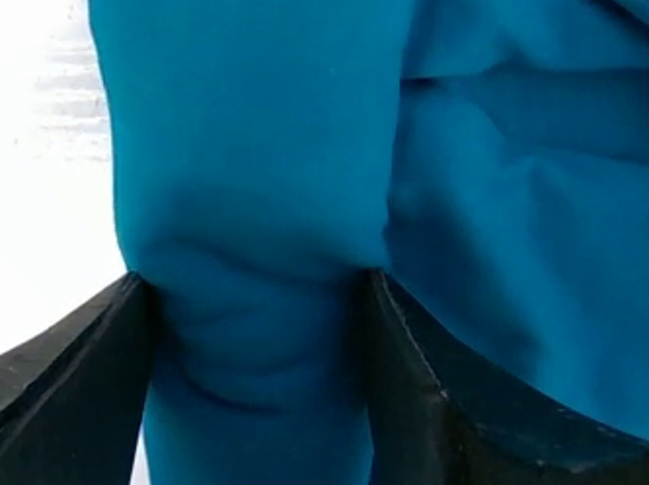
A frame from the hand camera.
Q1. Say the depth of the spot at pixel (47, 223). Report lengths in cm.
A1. I'd say 15.5 centimeters.

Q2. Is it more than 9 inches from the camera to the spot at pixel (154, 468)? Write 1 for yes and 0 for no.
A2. 0

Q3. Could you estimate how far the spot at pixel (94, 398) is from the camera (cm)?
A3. About 10.5 centimeters.

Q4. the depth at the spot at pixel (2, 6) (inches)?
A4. 5.6 inches, roughly.

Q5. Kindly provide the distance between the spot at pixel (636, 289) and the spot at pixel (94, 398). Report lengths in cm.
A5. Somewhere around 9.3 centimeters.

